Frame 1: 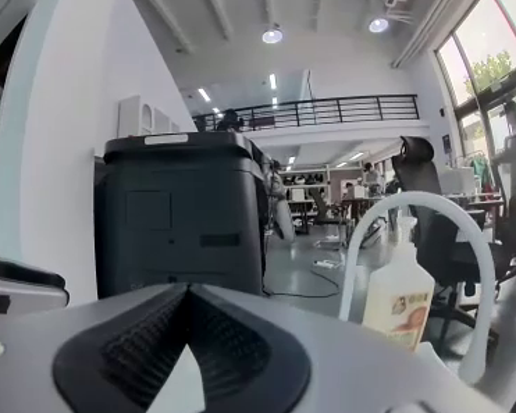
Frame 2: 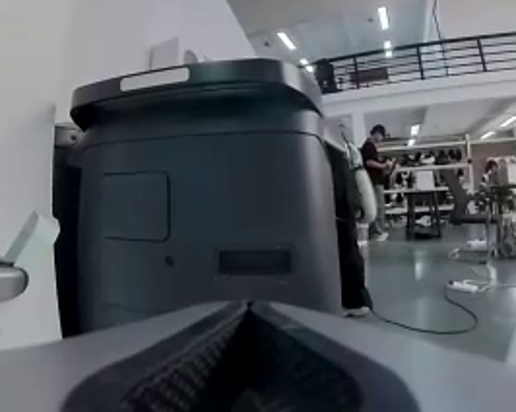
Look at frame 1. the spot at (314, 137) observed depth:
19.1 feet
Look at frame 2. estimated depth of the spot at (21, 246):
0.7 feet
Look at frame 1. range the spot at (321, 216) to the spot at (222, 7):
17.8 feet
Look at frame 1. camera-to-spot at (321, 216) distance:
12.5 feet
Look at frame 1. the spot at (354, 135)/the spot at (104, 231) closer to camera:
the spot at (104, 231)
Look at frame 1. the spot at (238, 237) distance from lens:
2.1 feet
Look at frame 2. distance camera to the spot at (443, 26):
14.6 feet
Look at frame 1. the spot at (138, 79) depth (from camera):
6.3 feet
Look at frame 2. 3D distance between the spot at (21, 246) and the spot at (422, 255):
12.9 feet
